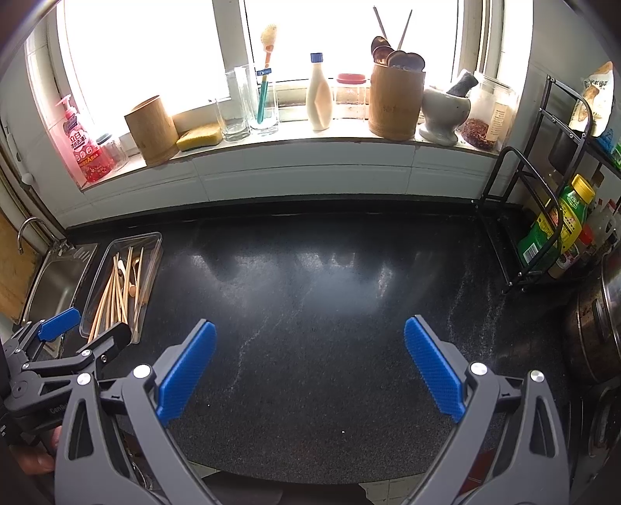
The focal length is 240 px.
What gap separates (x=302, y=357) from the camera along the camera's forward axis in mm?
343

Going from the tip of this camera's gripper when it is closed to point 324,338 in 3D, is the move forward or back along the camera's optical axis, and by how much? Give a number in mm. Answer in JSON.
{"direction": "forward", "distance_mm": 230}

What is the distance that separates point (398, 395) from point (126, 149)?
80.8cm

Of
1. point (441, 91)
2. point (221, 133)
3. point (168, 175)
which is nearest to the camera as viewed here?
point (441, 91)

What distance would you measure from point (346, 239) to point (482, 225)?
331 millimetres

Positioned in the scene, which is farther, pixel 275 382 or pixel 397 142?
pixel 397 142

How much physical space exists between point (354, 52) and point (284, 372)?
0.55 meters

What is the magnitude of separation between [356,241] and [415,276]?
0.440 feet

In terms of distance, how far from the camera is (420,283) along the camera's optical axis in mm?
402

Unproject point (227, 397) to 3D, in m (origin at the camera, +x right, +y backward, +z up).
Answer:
(-0.131, -0.306, -0.221)

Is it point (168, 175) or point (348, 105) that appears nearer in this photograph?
point (348, 105)

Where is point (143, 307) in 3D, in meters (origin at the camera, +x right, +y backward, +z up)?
(-0.354, -0.401, -0.110)

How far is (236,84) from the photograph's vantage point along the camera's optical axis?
352 mm

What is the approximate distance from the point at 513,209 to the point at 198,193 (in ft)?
2.57

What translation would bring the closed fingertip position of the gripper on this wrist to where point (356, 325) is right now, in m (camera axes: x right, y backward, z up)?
(0.071, -0.238, -0.076)

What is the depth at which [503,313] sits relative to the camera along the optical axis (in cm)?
34.4

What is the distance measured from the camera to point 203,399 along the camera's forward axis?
0.989 feet

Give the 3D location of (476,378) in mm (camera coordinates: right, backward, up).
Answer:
(58, -60, -43)

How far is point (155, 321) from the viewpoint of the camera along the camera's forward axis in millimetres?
384

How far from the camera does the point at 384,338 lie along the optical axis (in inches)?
13.77

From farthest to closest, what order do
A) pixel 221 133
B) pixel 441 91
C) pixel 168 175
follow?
pixel 168 175 → pixel 221 133 → pixel 441 91

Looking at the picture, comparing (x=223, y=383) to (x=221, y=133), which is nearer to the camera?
(x=223, y=383)

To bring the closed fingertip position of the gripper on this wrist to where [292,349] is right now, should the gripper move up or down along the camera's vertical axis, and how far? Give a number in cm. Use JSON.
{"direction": "down", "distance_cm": 11.0}

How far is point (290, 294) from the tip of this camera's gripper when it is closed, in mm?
283

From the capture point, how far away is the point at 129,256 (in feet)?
1.51

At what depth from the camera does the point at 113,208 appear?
0.51 m

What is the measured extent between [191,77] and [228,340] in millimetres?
543
